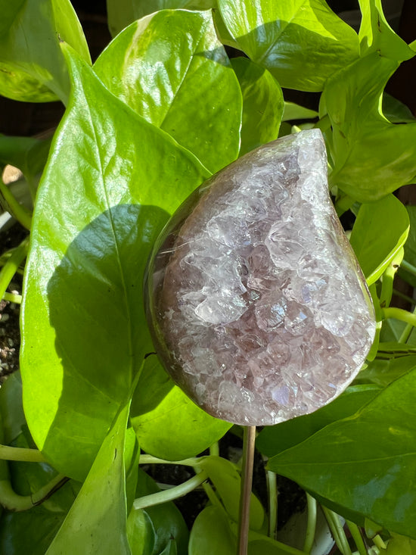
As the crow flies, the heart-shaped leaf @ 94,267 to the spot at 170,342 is 2.9 cm.
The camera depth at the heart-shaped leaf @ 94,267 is 17.6 cm.
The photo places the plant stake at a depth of 15.2 cm.
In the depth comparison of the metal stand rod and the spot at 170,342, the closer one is the spot at 170,342.
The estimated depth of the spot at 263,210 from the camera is 15.5 cm.
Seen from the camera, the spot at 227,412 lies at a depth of 15.7 cm.
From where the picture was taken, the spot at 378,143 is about 20.0 cm away.
